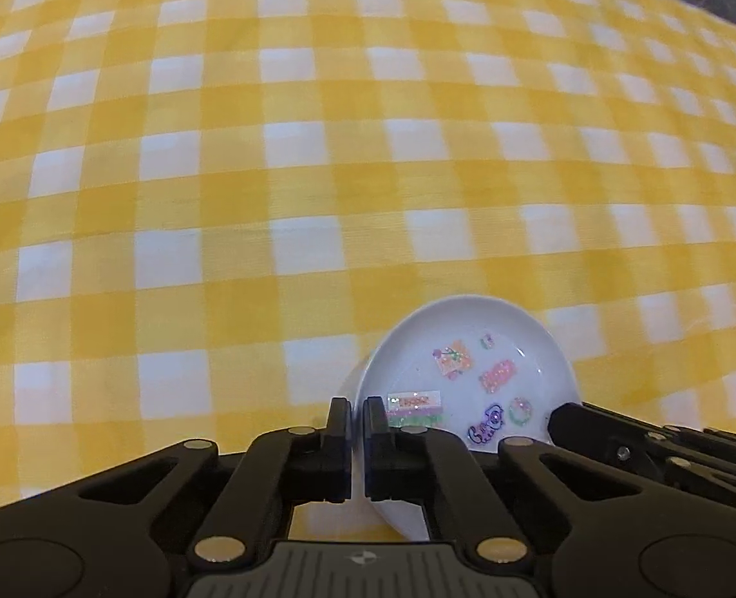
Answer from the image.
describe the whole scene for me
A round white plate holding several small, colourful, sticker-like pieces sits on a yellow and white checked cloth. A black gripper's two fingers are close together at the plate's left side, and another black mechanical part reaches in from the right. The rest of the cloth in view looks empty.
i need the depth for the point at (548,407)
about 7.2 in
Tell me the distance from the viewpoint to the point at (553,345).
about 7.3 in
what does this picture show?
A black gripper over a white plate of small, colourful, sticker-like pieces on a yellow checked cloth.
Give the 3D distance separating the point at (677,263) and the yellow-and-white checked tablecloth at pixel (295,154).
about 8.8 in
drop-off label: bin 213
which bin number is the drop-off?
Bin 213
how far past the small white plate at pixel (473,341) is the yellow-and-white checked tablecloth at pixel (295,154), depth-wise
about 1.3 in
